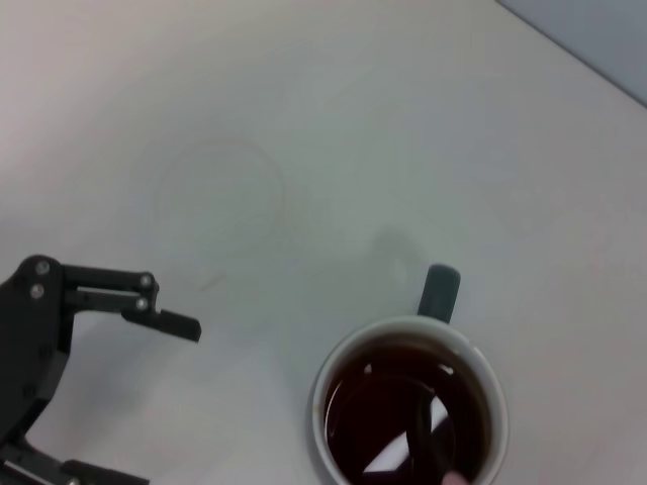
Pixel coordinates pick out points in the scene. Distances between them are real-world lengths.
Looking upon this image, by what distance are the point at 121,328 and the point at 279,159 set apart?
0.454 feet

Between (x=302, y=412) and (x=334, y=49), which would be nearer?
(x=302, y=412)

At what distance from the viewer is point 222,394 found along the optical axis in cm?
33.6

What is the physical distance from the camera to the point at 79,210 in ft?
1.248

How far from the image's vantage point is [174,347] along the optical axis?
34.6 centimetres

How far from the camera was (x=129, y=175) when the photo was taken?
387mm

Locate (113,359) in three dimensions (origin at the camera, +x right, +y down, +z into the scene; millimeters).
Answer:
(-121, 65, 346)

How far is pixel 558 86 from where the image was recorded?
395 millimetres

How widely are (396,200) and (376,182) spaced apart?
17 millimetres

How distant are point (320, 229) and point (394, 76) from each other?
0.119 m

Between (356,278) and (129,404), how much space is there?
0.143m

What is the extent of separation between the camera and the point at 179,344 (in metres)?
0.347

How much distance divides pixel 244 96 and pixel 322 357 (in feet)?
0.592

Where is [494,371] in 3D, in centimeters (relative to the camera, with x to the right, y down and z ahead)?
(8.9, 6.9, 33.2)

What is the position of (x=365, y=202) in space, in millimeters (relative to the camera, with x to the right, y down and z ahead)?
(21, -25, 372)

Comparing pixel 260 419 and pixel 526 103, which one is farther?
pixel 526 103

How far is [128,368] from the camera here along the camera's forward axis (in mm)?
343

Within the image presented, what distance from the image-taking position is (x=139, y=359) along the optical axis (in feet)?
1.132

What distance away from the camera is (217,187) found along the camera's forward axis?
0.381 metres

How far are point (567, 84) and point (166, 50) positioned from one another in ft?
0.874
